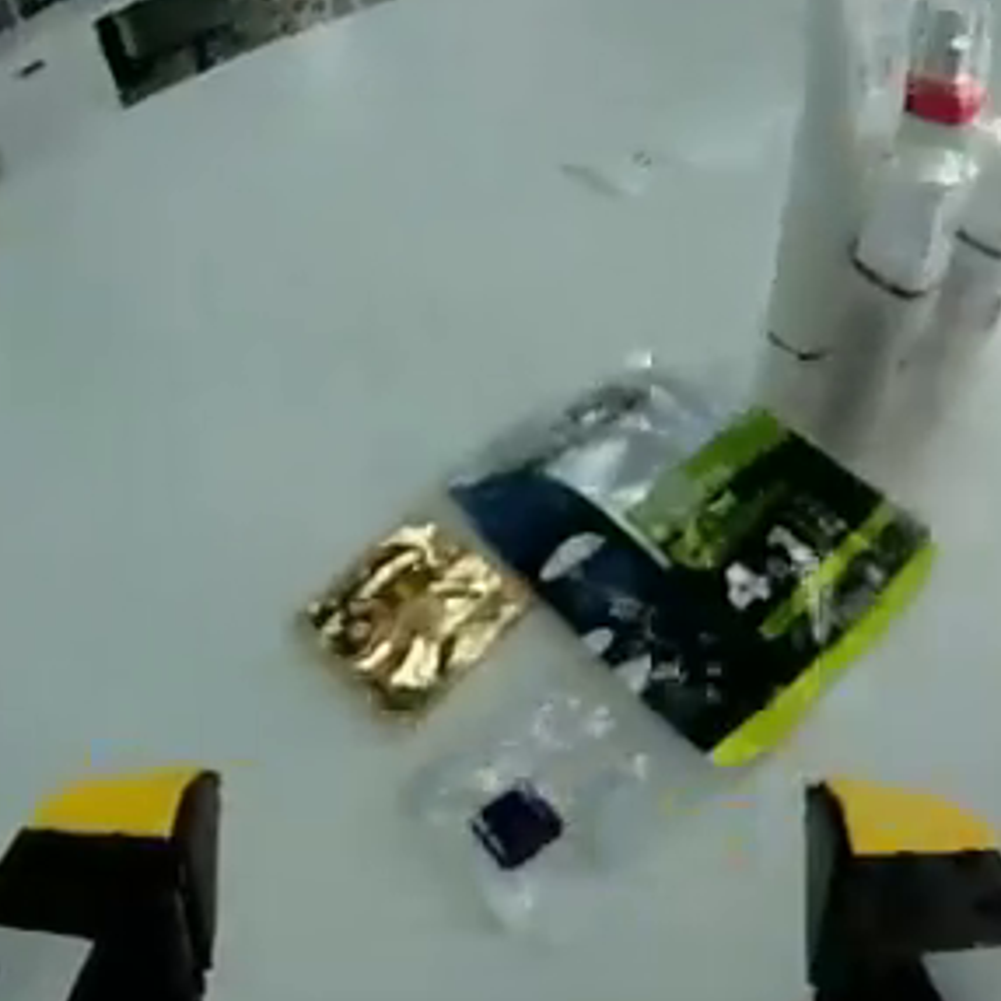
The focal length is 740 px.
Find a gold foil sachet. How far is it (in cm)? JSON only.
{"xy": [418, 610], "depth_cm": 25.2}
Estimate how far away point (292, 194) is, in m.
0.47
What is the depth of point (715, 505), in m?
0.26
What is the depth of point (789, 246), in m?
0.23
